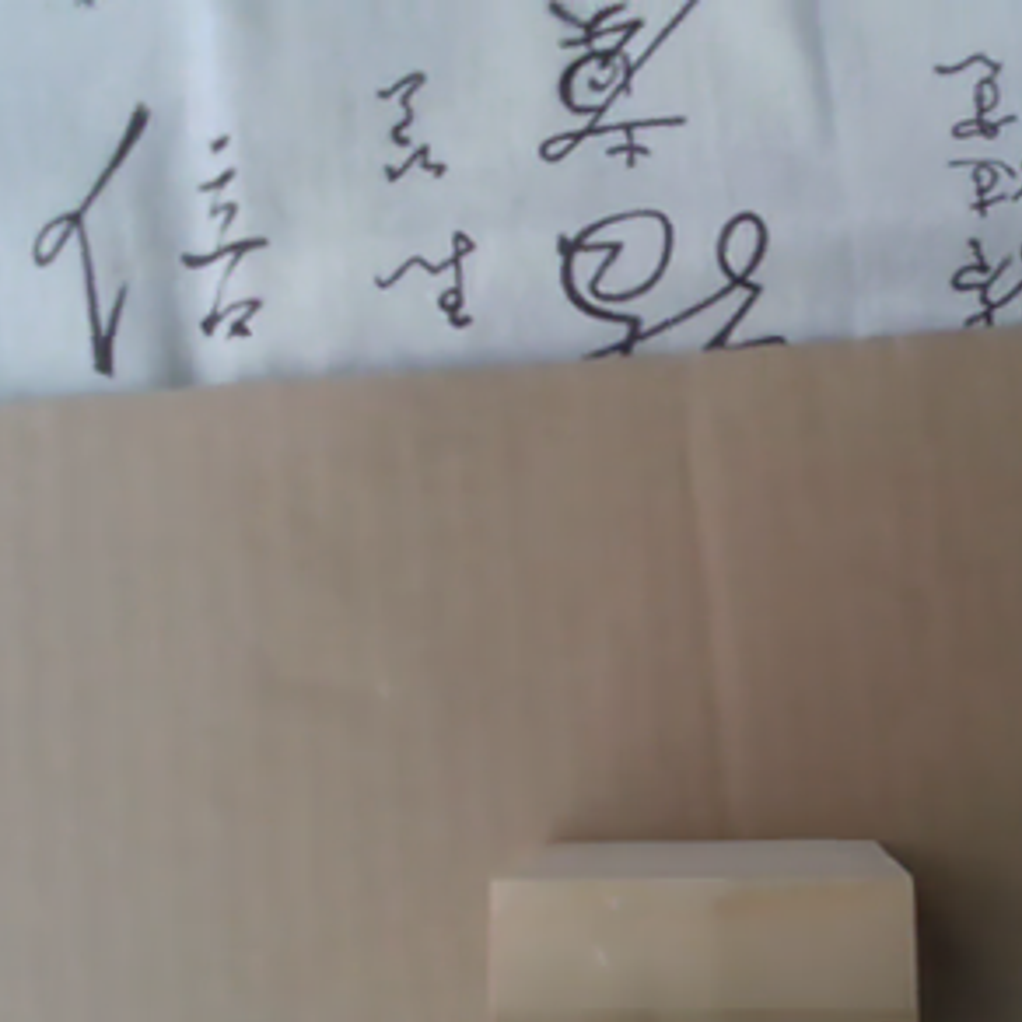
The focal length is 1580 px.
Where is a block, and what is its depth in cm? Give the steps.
Pixel: (705, 960)
Opposite edges: (490, 982), (913, 970)
Apparent size = √((913 − 490)² + (982 − 970)²) = 423 px
Actual size ≈ 5.1 cm
Distance from the camera = focal length × actual size ÷ apparent size = 1580 × 5.1 ÷ 423 = 19.0 cm
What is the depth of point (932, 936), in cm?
28.5
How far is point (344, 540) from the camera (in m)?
0.285
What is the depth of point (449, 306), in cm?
29.2
